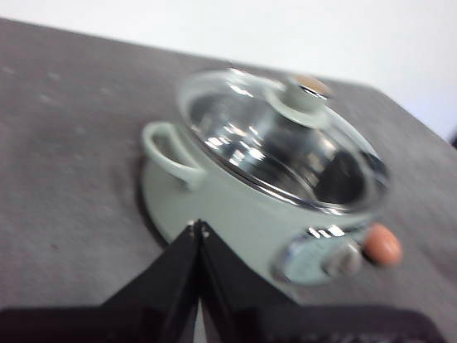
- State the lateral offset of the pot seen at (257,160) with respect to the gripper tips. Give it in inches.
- Something like 3.1 in to the right.
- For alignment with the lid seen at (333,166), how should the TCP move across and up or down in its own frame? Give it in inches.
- You'd move 6.6 in to the right and 4.0 in down.
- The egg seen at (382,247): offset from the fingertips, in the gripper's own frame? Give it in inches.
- The hand-frame displacement from the fingertips to the egg seen at (382,247) is 9.3 in to the right, 8.0 in down and 11.7 in forward.
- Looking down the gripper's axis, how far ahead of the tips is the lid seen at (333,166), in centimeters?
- 32.0 cm along the approach axis.
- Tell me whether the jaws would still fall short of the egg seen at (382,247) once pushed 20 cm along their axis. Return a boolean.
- true
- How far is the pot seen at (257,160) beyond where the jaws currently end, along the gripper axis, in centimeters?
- 35.9 cm in the pointing direction.
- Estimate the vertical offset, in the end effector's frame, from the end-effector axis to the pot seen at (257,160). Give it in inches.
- The up/down offset of the pot seen at (257,160) from the tool axis, in gripper coordinates, is 4.2 in down.
